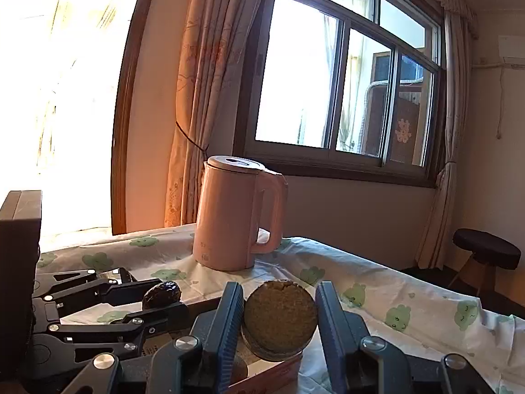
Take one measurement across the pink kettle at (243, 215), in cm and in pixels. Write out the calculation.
Physical span ≈ 17.2 cm
Edges: (198, 209), (282, 221)
Span in the image = √((282 − 198)² + (221 − 209)²) = 85 px
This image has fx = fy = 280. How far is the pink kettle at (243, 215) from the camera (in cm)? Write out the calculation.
Distance from the camera = focal length × physical span / span in the image = 280 × 17.2 / 85 = 56.7 cm
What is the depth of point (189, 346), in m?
0.08
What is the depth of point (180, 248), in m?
0.60
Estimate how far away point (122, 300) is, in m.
0.20
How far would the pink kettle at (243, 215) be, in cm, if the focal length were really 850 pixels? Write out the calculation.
Distance from the camera = focal length × physical span / span in the image = 850 × 17.2 / 85 = 172.0 cm
